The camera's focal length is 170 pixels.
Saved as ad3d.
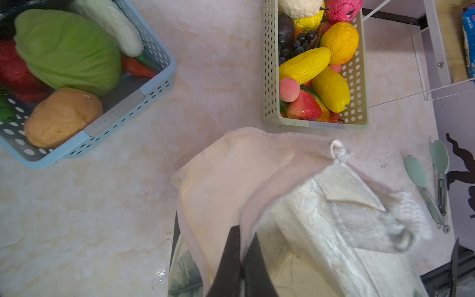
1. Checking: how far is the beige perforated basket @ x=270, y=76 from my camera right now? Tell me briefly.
Somewhere near 12.8 inches.
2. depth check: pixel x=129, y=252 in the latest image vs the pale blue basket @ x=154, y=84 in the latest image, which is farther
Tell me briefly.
Probably pixel x=129, y=252 in the latest image.
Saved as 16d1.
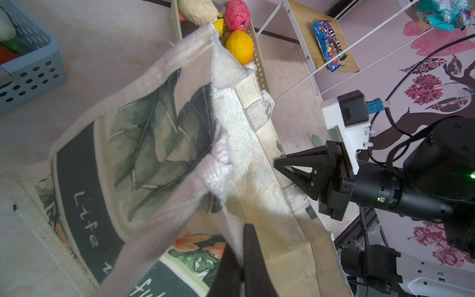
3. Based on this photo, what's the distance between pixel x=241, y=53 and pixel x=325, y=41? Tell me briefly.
Roughly 8.6 inches in a straight line.
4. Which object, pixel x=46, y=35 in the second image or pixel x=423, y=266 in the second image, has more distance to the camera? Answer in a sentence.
Pixel x=423, y=266 in the second image sits farther back.
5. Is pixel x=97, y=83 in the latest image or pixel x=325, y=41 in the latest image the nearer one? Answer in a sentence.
The closer one is pixel x=97, y=83 in the latest image.
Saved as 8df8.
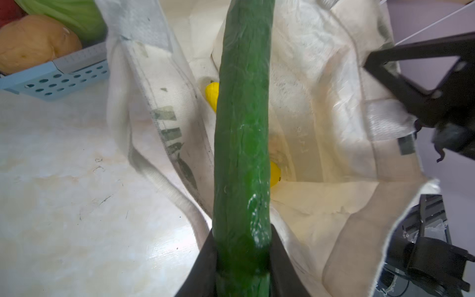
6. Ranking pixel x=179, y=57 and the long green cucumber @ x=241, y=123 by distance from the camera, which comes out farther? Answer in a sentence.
It would be pixel x=179, y=57.
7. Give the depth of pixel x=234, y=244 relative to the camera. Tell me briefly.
Maybe 2.8 inches.
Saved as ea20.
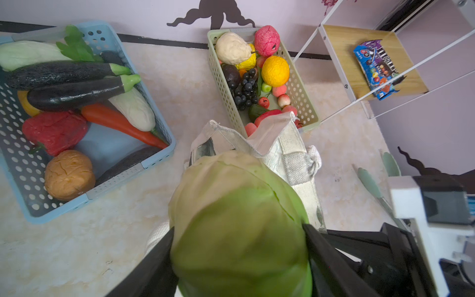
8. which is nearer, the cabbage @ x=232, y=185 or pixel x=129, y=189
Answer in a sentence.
The cabbage @ x=232, y=185 is closer to the camera.
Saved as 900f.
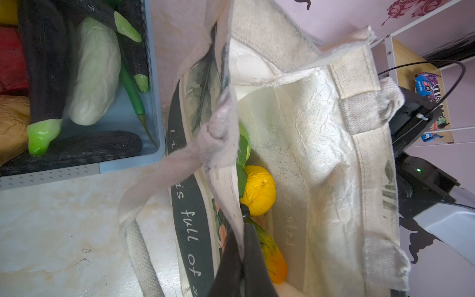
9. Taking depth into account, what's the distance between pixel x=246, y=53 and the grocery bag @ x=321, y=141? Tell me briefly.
Roughly 5.8 inches in a straight line.
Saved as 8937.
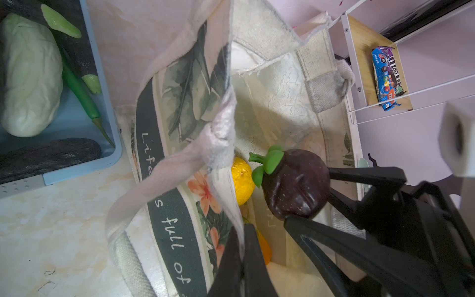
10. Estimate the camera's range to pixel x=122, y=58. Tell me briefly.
Somewhere near 10.9 inches.
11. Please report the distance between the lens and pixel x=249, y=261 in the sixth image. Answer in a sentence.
The depth is 2.7 inches.
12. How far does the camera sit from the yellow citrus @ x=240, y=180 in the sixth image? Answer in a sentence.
Its depth is about 9.5 inches.
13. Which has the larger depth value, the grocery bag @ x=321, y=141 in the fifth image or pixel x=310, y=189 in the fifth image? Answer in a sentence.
Pixel x=310, y=189 in the fifth image sits farther back.
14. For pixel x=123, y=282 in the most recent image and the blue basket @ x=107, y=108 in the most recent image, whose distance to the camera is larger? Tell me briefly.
Pixel x=123, y=282 in the most recent image, by depth.
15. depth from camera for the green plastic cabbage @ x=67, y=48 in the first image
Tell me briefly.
Close to 7.4 inches.
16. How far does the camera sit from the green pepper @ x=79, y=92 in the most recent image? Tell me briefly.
9.0 inches from the camera.
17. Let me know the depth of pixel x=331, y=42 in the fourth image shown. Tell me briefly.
15.5 inches.
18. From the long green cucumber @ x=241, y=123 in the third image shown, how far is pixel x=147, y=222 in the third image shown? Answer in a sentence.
I get 11.1 inches.
